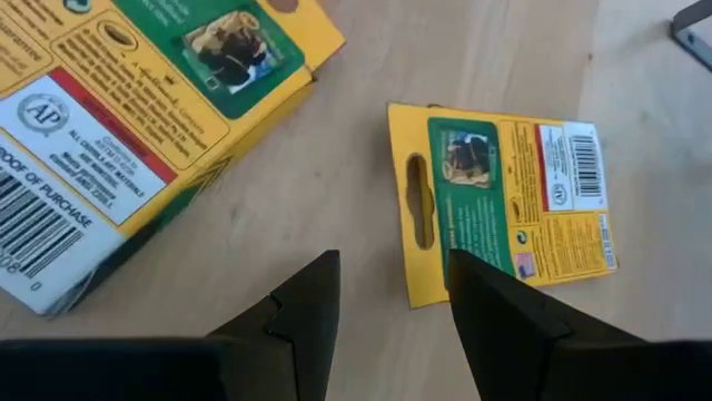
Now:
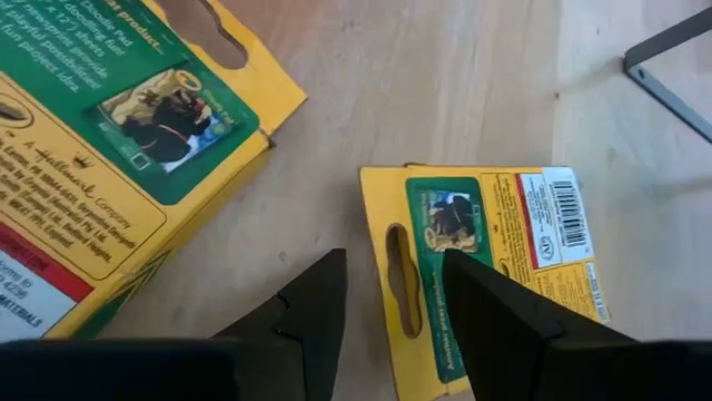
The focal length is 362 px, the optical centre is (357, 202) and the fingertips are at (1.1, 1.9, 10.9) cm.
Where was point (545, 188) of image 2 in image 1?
[564, 140]
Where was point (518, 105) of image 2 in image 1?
[549, 63]
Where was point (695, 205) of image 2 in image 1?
out of view
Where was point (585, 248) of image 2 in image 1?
[599, 200]
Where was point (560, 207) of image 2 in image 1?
[577, 159]
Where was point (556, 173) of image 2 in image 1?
[578, 127]
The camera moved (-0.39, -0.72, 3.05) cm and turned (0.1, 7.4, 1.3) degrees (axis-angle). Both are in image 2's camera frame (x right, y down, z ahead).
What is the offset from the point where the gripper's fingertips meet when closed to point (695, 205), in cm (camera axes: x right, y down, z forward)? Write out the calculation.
Match in image 1: out of view, so can't triangulate
Depth ≈ 24.1 cm
Right of the camera ≈ 22.8 cm
Down from the camera ≈ 0.2 cm
Offset = (right, down, depth) − fingertips = (22.8, 0.2, 24.1) − (1.1, 1.9, 10.9) = (21.7, -1.7, 13.2) cm
Would closing now pinch that exact spot? no
